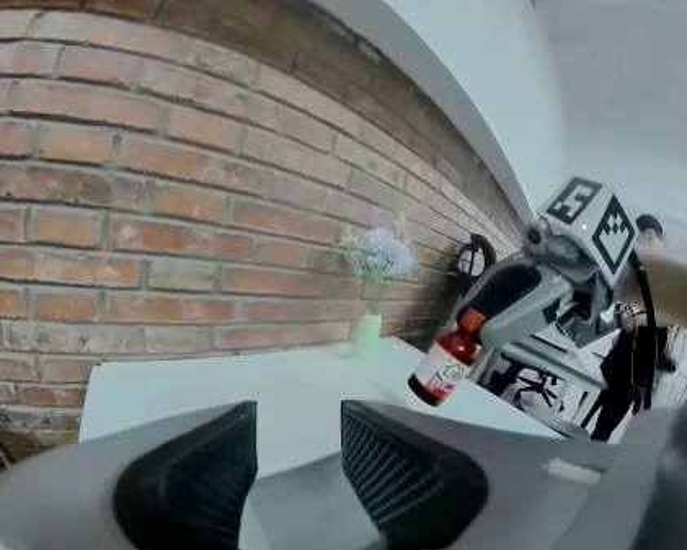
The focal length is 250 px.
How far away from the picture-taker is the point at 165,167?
0.285 m

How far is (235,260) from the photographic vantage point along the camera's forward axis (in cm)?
39.9

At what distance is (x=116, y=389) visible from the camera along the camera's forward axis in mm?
242

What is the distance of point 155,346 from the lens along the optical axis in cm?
33.5

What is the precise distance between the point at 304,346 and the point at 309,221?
293mm

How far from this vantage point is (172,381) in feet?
1.028

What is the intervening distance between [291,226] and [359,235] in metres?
0.186

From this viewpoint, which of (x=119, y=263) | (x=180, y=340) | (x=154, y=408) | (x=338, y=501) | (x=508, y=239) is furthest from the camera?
(x=508, y=239)

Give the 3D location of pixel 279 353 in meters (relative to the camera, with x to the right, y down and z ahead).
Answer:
(-0.137, 0.174, 0.513)

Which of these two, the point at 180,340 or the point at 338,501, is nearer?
the point at 338,501

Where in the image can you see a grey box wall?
(325, 514)

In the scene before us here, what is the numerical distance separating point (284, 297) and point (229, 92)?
0.388 m

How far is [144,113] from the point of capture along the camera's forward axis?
241 mm

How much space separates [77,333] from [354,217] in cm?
57.8

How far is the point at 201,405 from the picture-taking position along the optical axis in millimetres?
293

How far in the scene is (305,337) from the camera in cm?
55.9

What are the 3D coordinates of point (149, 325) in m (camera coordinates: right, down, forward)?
(-0.315, 0.083, 0.321)

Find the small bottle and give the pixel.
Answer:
(444, 364)

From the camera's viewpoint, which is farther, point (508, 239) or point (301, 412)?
point (508, 239)
